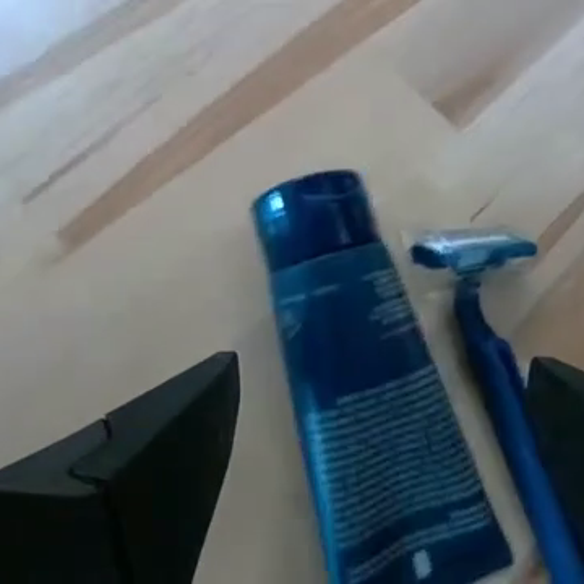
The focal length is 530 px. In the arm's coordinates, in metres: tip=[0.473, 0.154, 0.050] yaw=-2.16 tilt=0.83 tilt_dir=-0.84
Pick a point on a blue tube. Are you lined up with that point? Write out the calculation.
Blue tube: at (365, 406)
Spot straight below the gripper: (380, 392)
Gap right in the image ≈ -0.003 m
Gap up in the image ≈ -0.002 m
Image right, in the arm's axes = (cos(yaw), sin(yaw)) = (cos(-2.16), sin(-2.16)) = (-0.556, -0.831)
Image up, in the arm's axes = (-sin(yaw), cos(yaw)) = (0.831, -0.556)
Move = gap right * image right + gap up * image up = -0.003 * (-0.556, -0.831) + (-0.002) * (0.831, -0.556) = (0.000, 0.004) m
New position = tip + move = (0.473, 0.154) + (0.000, 0.004) = (0.473, 0.158) m
Length of the move = sqrt(0.000^2 + 0.004^2) = 0.004 m
Lined up (within 0.02 m)? 0.004 < 0.02, so yes
